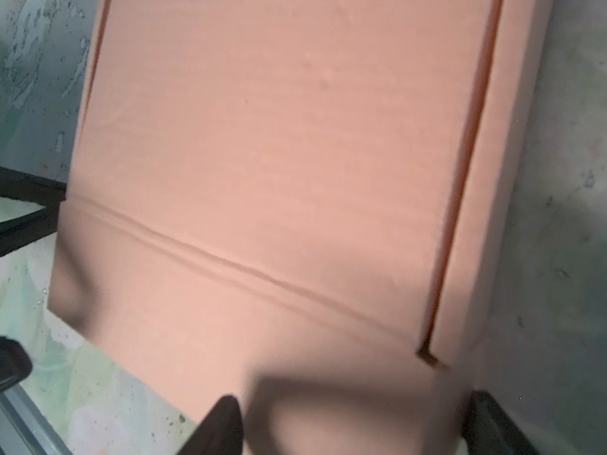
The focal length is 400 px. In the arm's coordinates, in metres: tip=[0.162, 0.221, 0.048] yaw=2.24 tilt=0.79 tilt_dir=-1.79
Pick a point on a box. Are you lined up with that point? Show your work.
Box: pixel (324, 13)
Going straight down, the gripper lands at: (343, 414)
Gap right in the image ≈ 0.001 m
Gap up in the image ≈ 0.090 m
Image right, in the arm's axes = (cos(yaw), sin(yaw)) = (cos(2.24), sin(2.24)) = (-0.620, 0.784)
Image up, in the arm's axes = (-sin(yaw), cos(yaw)) = (-0.784, -0.620)
Move = gap right * image right + gap up * image up = 0.001 * (-0.620, 0.784) + 0.090 * (-0.784, -0.620) = (-0.071, -0.055) m
Target = tip + move = (0.162, 0.221) + (-0.071, -0.055) = (0.091, 0.166) m
Distance to move = sqrt((-0.071)^2 + (-0.055)^2) = 0.090 m
Lined up (within 0.02 m)? 0.090 >= 0.02, so no
